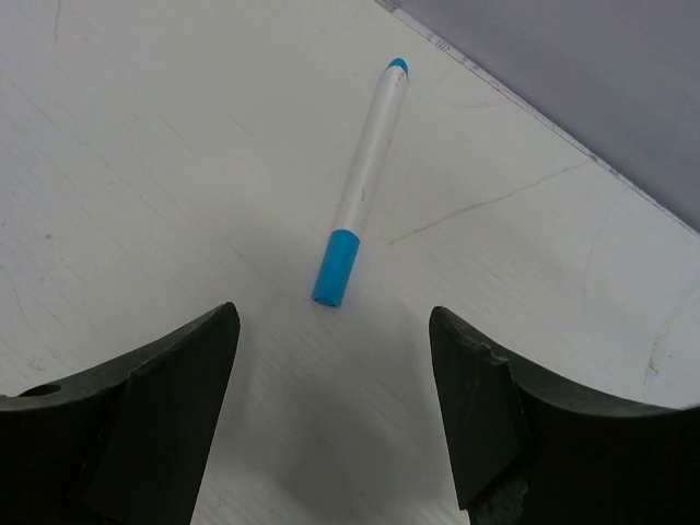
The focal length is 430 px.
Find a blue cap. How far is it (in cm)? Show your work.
Pixel: (336, 268)
Edge pixels: (325, 304), (348, 230)
Size in pixels = √((348 - 325)² + (304 - 230)²) = 77 px
Real size ≈ 3.2 cm
Depth = focal length · real size / size in pixels = 430 · 3.2 / 77 = 17.9 cm
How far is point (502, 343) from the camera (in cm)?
17.7
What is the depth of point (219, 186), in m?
0.191
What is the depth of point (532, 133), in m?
0.207
